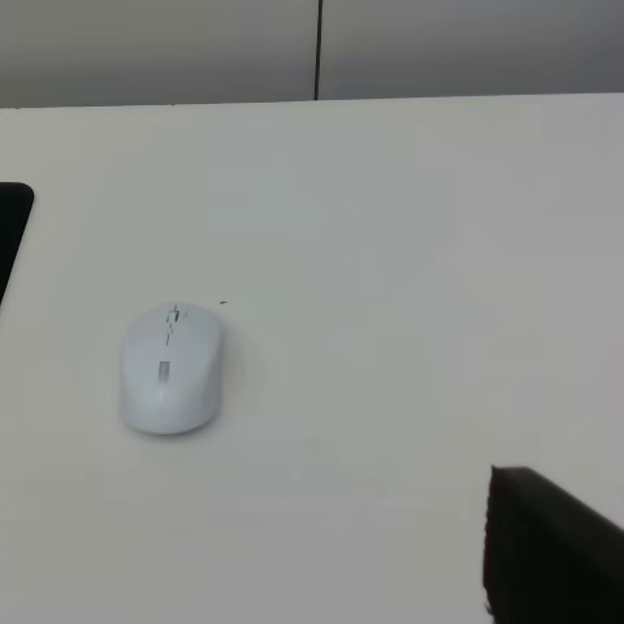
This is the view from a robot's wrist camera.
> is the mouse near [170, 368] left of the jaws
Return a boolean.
True
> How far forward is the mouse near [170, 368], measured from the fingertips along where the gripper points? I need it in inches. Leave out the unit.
12
